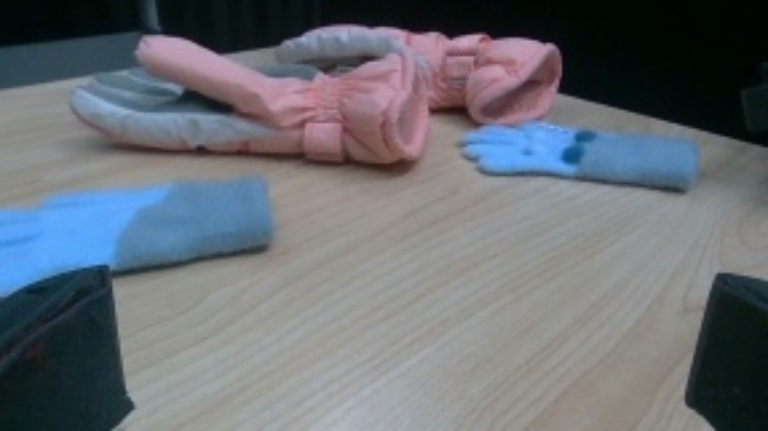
> With x set to the pink glove at pixel (207,103)'s center column, would img[:, x:] contain the blue glove at pixel (533,148)'s center?
Options: yes | no
yes
> From the camera's view, which of the two is not the leftmost: the pink glove at pixel (207,103) or the blue glove at pixel (533,148)?
Options: the blue glove | the pink glove
the blue glove
